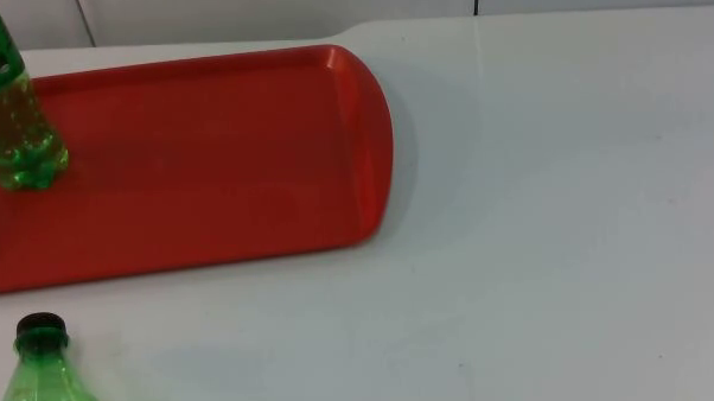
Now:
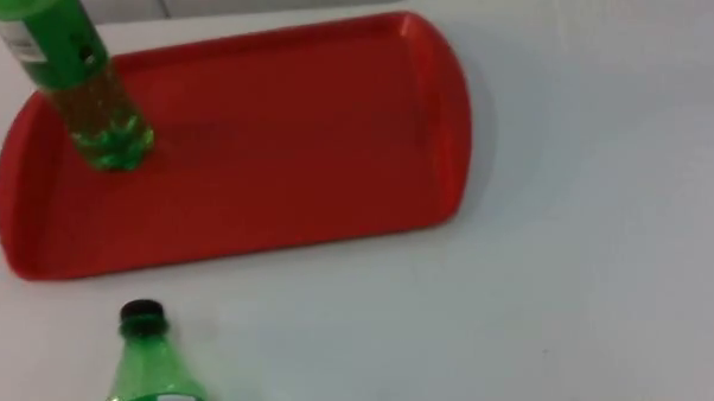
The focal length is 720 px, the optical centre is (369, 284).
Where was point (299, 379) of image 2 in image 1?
[208, 396]
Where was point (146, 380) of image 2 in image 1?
[39, 393]
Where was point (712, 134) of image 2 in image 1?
[620, 165]
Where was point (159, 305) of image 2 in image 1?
[59, 319]
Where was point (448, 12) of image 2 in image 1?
[373, 49]
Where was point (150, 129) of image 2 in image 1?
[65, 149]
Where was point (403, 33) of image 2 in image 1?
[329, 66]
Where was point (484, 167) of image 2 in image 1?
[404, 192]
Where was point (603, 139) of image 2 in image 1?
[518, 168]
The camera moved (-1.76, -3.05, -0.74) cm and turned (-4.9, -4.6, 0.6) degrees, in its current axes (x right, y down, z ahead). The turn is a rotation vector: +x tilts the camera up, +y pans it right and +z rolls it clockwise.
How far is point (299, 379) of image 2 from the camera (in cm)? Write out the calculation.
In image 1: (208, 396)
Lens distortion: small
Corrected for the turn = (208, 396) rotated by (4.9, 4.6, -0.6) degrees = (270, 334)
Disparity in y = 334 - 379 = -45 px
Pixels from centre = 334 - 284 = 50 px
Depth = (focal length * move down - pixels from centre * move ahead) / disparity = (720 * (-3.05) - 50 * (-0.74)) / (-45) = (-2196 - (-37)) / (-45) = -2159 / (-45) = 48.0 cm
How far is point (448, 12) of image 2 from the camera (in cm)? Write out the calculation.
In image 1: (373, 49)
Lens distortion: small
Corrected for the turn = (373, 49) rotated by (4.9, 4.6, -0.6) degrees = (429, -23)
Disparity in y = -23 - 12 = -35 px
Pixels from centre = -23 - 284 = -307 px
Depth = (focal length * move down - pixels from centre * move ahead) / disparity = (720 * (-3.05) - (-307) * (-0.74)) / (-35) = (-2196 - 227.18) / (-35) = -2423.18 / (-35) = 69.2 cm
